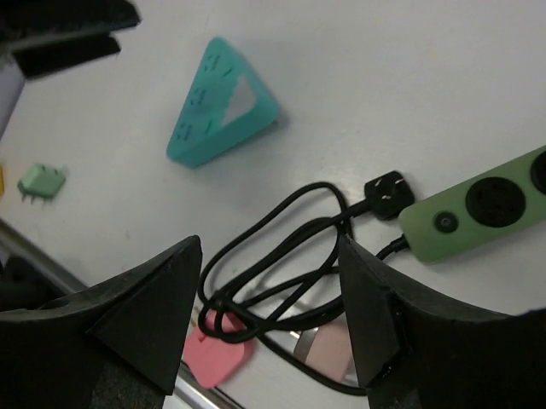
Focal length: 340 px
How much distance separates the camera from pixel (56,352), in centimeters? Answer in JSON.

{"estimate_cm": 5.6}

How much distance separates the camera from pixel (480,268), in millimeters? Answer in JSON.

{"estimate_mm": 258}

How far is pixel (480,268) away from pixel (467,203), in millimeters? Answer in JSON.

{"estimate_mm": 56}

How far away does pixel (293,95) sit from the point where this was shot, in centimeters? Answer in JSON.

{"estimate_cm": 36.2}

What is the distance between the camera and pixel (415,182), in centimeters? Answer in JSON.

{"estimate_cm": 29.1}

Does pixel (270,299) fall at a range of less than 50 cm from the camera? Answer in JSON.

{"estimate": true}

